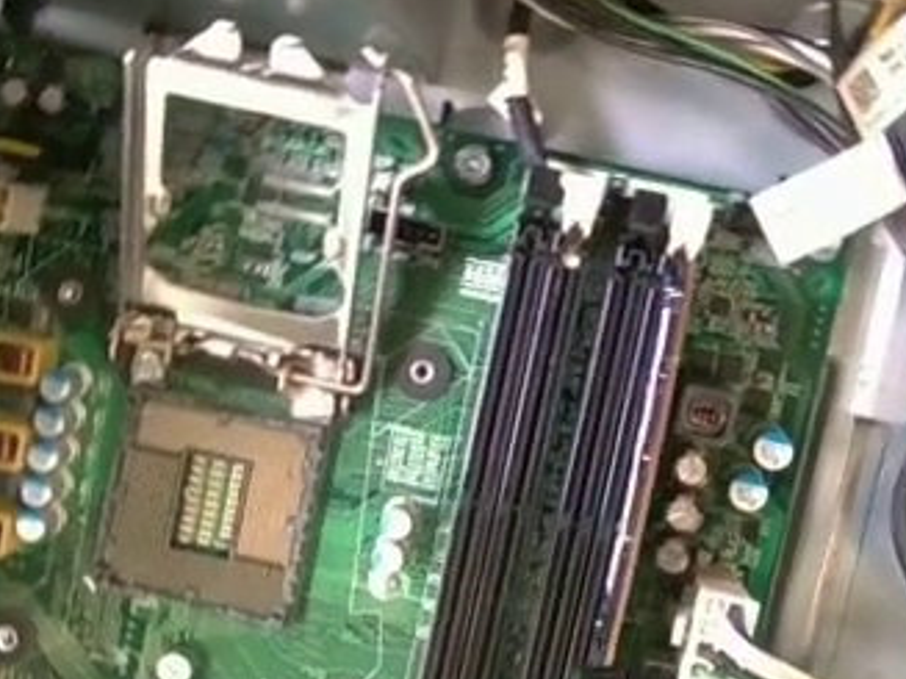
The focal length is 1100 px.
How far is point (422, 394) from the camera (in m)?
0.226
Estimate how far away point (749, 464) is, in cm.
22.4
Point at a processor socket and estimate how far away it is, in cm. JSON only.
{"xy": [234, 497], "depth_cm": 22.7}
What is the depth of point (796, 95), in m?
0.207
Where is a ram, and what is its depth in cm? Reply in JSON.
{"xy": [635, 436], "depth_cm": 22.1}
